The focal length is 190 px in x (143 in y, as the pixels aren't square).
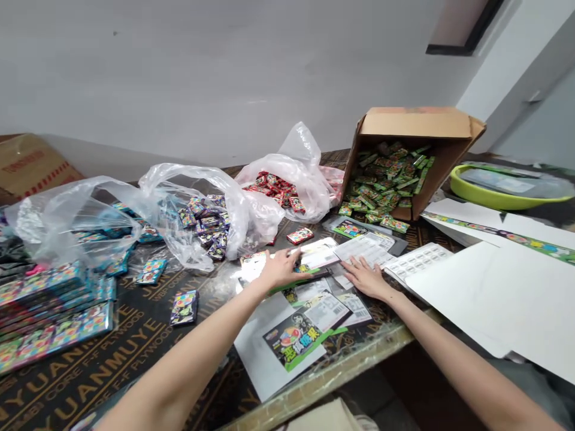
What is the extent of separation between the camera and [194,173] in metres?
0.544

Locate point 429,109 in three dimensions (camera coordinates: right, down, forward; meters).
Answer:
(0.459, -0.454, 0.597)

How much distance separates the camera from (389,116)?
0.543 m

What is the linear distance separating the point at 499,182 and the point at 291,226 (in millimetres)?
839

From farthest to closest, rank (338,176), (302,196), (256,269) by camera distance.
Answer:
(338,176), (302,196), (256,269)

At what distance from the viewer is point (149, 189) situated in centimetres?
50.9

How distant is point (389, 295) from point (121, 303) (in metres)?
0.626

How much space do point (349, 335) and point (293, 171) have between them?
0.583 metres

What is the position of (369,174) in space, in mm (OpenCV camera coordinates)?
(367, -242, 831)

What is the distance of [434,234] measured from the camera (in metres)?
0.646

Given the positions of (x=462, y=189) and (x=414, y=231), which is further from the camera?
(x=462, y=189)

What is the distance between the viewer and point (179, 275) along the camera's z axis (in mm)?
519

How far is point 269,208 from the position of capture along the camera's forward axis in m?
0.573

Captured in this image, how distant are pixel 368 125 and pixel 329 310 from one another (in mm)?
652

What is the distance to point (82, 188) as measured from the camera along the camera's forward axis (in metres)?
0.444

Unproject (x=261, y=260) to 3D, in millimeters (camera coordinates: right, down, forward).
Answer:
(-74, 170, 539)

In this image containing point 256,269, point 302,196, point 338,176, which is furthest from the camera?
point 338,176

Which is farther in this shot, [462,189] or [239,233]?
[462,189]

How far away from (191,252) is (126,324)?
231mm

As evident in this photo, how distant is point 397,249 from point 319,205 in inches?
11.80

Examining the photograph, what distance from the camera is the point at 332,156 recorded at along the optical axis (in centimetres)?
126.0

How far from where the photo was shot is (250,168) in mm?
737
